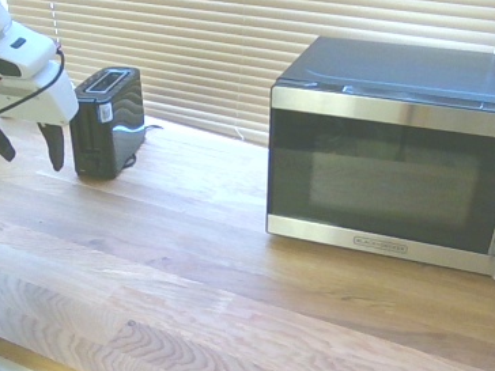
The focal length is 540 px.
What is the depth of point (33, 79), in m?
0.639
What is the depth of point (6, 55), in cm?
62.3
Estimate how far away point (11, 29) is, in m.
0.644
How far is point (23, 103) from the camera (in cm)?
68.5
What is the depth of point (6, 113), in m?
0.710
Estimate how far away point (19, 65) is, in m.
0.620
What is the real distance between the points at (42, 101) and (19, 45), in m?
0.070
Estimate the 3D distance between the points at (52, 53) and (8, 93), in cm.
8.2
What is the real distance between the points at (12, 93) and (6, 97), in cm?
1.3
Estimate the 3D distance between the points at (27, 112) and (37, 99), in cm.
3.2
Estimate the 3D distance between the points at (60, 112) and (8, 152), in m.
0.176
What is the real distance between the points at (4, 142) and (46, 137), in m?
0.098
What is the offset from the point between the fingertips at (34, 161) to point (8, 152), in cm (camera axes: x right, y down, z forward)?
-3.9, -1.2, 0.1
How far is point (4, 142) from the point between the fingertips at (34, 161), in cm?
4.9
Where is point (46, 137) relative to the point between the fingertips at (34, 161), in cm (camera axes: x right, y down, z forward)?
4.2, -2.6, -6.5
